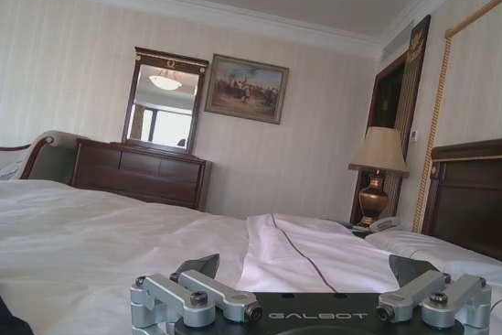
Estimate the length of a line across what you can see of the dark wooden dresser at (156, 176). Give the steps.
Physical span ≈ 115.8 cm
Endpoints: (75, 163), (206, 184)
Span in pixels = √((206 − 75)² + (184 − 163)²) = 133 px
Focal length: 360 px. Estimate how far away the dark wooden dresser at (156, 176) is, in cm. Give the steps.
Distance from the camera = focal length × physical span / span in pixels = 360 × 115.8 / 133 = 313.4 cm
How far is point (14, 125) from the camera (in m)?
3.514
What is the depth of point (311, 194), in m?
3.789
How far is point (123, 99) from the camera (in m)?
3.604
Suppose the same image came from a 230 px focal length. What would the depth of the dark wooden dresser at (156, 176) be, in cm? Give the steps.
Distance from the camera = focal length × physical span / span in pixels = 230 × 115.8 / 133 = 200.3 cm
